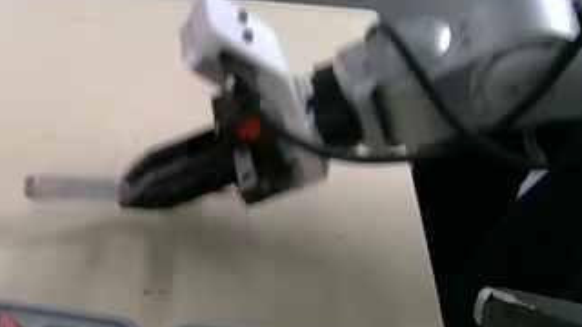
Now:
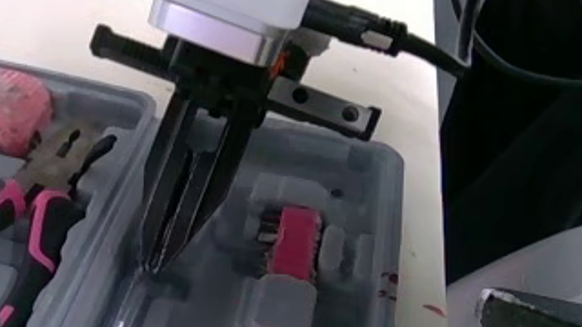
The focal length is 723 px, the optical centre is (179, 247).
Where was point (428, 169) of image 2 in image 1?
out of view
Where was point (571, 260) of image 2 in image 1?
out of view
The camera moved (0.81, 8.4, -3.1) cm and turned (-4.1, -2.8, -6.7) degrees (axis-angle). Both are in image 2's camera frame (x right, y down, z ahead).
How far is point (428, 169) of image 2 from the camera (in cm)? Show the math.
Same point in image 1: out of view, so can't triangulate
Estimated depth ≈ 36.6 cm
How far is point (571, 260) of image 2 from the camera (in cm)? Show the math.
Same point in image 1: out of view, so can't triangulate
Estimated depth ≈ 44.0 cm
